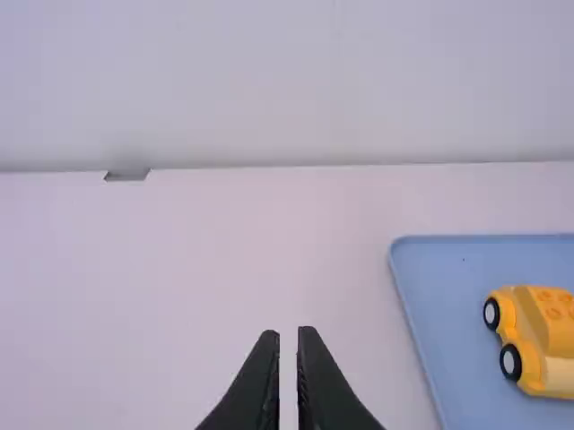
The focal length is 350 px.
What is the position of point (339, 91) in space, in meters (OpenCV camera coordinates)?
(0.077, -0.191, 0.524)

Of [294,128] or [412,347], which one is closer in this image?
[412,347]

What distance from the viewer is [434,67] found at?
0.506 metres

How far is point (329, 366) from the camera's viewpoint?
69 millimetres

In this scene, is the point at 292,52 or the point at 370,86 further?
the point at 370,86

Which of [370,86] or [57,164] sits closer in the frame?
[370,86]

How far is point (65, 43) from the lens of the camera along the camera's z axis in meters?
0.475

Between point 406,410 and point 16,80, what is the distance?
0.642 m

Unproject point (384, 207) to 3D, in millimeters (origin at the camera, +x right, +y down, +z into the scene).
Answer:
(131, -16, 480)

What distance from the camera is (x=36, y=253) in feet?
1.361

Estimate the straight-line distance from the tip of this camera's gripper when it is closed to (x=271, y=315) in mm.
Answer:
257

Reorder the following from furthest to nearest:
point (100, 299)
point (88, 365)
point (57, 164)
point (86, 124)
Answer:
1. point (57, 164)
2. point (86, 124)
3. point (100, 299)
4. point (88, 365)

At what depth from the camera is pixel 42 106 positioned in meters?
0.527

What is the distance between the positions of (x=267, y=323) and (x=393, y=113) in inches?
15.16

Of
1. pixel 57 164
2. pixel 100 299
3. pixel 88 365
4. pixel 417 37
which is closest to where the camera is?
pixel 88 365

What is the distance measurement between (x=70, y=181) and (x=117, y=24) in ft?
0.791

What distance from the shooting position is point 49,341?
1.060 ft

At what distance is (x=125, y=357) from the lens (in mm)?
311

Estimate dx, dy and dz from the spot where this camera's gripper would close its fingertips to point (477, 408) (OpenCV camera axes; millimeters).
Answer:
(148, 113, 178)

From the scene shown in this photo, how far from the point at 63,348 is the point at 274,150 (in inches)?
15.56

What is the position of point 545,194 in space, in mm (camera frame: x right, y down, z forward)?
(369, -35, 498)

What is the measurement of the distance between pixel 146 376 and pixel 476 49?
0.572 meters

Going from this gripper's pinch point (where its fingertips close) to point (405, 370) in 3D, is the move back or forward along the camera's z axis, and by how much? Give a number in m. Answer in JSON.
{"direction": "forward", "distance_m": 0.205}

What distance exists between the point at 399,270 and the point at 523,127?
14.80 inches

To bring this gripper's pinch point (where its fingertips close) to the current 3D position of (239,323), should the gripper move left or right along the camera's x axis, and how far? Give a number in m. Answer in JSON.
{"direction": "left", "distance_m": 0.047}

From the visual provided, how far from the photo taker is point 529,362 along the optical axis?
0.263m

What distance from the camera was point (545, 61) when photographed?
50.4 cm
